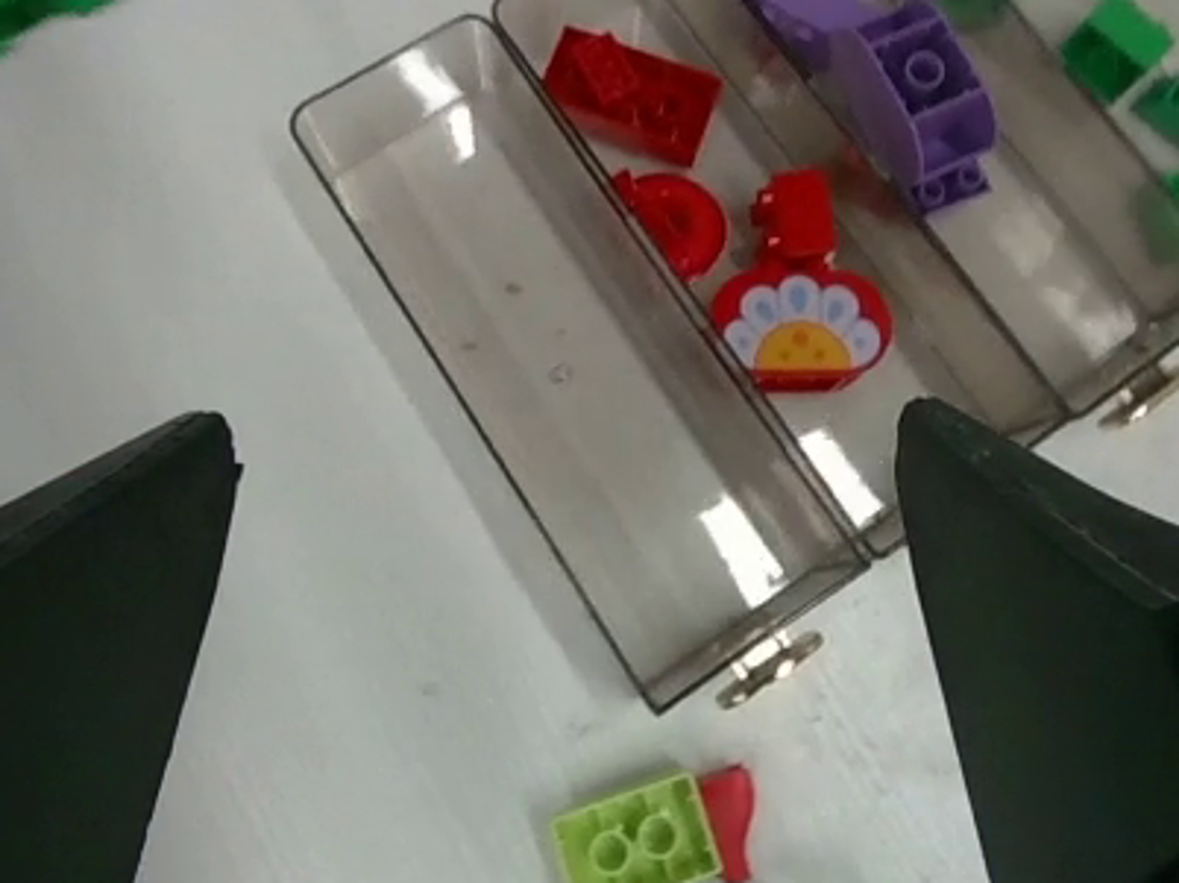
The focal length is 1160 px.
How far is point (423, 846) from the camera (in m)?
0.380
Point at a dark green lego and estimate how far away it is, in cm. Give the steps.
Position in the image: (1115, 42)
Edges: (1085, 17), (1143, 75)
Size in pixels = √((1143 − 1085)² + (75 − 17)²) = 82 px
True size ≈ 3.1 cm
Depth = focal length × true size / size in pixels = 1160 × 3.1 / 82 = 43.9 cm
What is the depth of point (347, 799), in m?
0.383
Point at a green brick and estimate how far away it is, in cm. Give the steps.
Position in the image: (634, 846)
Edges: (564, 869), (706, 822)
Size in pixels = √((706 − 564)² + (869 − 822)²) = 150 px
True size ≈ 4.8 cm
Depth = focal length × true size / size in pixels = 1160 × 4.8 / 150 = 37.1 cm
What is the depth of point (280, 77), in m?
0.455
